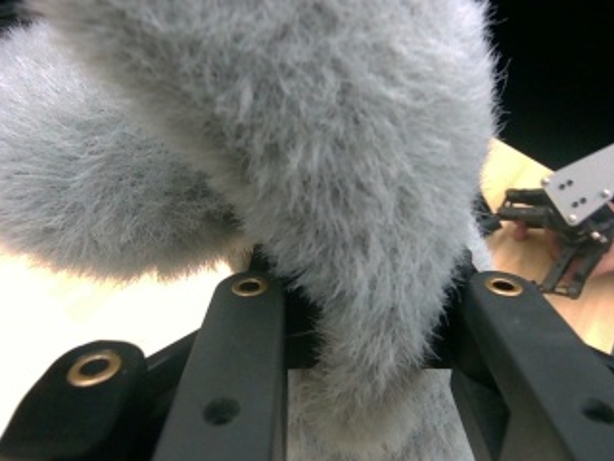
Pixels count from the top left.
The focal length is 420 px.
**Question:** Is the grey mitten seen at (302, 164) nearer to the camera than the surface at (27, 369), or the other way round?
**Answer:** The grey mitten seen at (302, 164)

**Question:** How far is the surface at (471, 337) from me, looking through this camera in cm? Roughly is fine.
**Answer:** Roughly 7 cm

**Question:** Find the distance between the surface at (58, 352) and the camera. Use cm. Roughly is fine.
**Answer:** Roughly 36 cm

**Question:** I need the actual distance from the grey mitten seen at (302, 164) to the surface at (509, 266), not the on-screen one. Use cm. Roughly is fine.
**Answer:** Roughly 46 cm

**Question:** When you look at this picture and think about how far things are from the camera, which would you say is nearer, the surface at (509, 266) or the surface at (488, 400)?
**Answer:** The surface at (488, 400)

